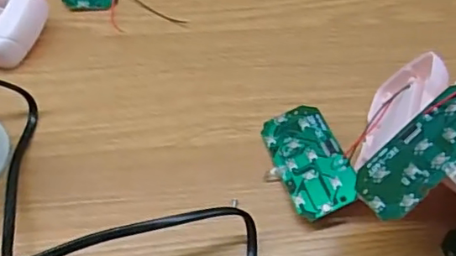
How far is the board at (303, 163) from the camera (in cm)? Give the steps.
Opposite edges: (285, 112), (335, 211)
True size ≈ 6.3 cm
Apparent size = √((335 - 285)² + (211 - 112)²) = 111 px
Focal length ≈ 560 px
Depth = focal length · true size / apparent size = 560 · 6.3 / 111 = 31.8 cm
